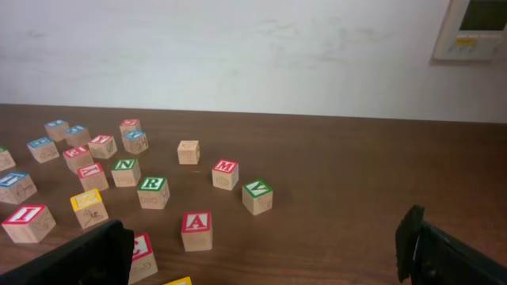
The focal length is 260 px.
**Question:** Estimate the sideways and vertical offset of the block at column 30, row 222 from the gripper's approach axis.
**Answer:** Left by 0.245 metres, down by 0.127 metres.

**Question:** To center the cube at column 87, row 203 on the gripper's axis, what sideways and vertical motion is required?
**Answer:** Left by 0.199 metres, down by 0.124 metres.

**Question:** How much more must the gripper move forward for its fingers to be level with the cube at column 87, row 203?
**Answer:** 0.176 metres.

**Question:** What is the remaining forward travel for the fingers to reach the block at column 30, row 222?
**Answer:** 0.145 metres.

